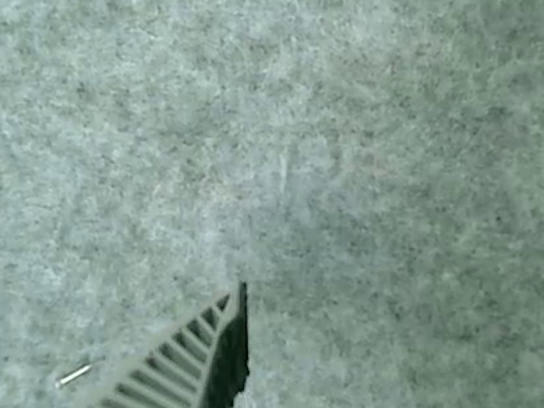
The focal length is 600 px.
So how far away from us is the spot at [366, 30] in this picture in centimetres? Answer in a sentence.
The distance from the camera to the spot at [366, 30] is 13.8 centimetres.
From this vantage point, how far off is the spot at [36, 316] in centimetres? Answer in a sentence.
The z-distance from the camera to the spot at [36, 316] is 14.4 centimetres.
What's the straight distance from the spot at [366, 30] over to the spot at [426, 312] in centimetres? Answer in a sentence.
Measured in 3D, the distance from the spot at [366, 30] to the spot at [426, 312] is 6.8 centimetres.
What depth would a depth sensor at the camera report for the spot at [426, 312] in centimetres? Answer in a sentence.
From the viewpoint of this photo, the spot at [426, 312] is 14.1 centimetres away.
